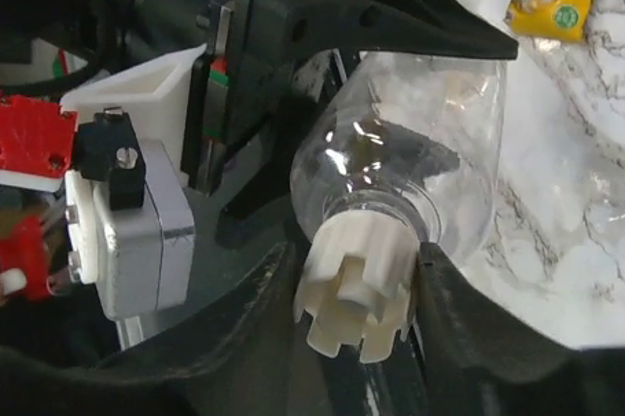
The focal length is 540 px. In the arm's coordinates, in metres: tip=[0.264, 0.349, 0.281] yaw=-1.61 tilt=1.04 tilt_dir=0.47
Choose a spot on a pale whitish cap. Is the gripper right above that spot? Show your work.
Pale whitish cap: pixel (359, 268)
Going straight down, the gripper lands at: (360, 253)
Gap right in the picture ~ 0.008 m
Gap up in the picture ~ -0.002 m
Picture right, in the arm's axes = (cos(yaw), sin(yaw)) = (cos(-1.61), sin(-1.61)) = (-0.039, -0.999)
Picture up, in the arm's axes = (-sin(yaw), cos(yaw)) = (0.999, -0.039)
Move = gap right * picture right + gap up * picture up = 0.008 * (-0.039, -0.999) + (-0.002) * (0.999, -0.039) = (-0.002, -0.008) m
Goal = tip + move = (0.264, 0.349) + (-0.002, -0.008) = (0.262, 0.341) m
Length of the move = sqrt((-0.002)**2 + (-0.008)**2) = 0.008 m
Lined up (within 0.02 m)? 0.008 < 0.02, so yes
